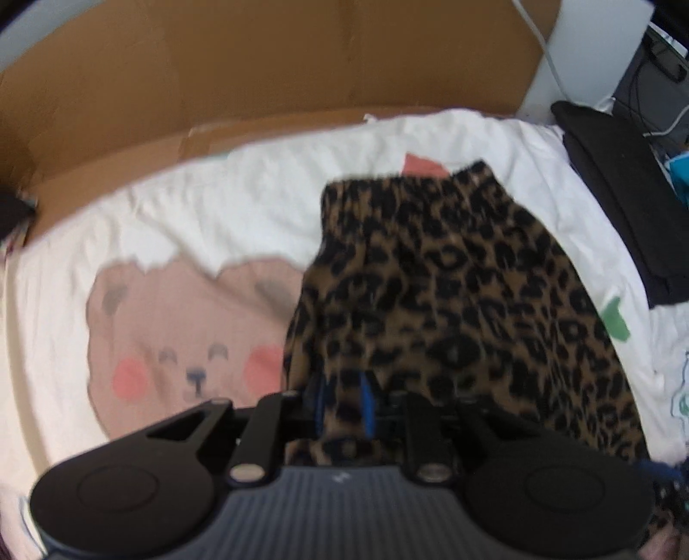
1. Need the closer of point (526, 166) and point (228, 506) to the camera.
point (228, 506)
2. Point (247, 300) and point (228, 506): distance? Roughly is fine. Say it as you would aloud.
eighteen centimetres
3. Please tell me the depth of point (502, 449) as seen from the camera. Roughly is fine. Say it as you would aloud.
seven centimetres
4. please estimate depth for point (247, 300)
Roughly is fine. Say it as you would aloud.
twenty-two centimetres
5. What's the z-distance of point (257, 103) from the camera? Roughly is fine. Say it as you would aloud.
thirty-two centimetres
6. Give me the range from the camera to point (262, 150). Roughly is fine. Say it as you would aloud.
twenty-nine centimetres
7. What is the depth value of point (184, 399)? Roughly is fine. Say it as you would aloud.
nineteen centimetres
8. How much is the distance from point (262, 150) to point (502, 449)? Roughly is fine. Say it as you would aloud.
thirty-one centimetres
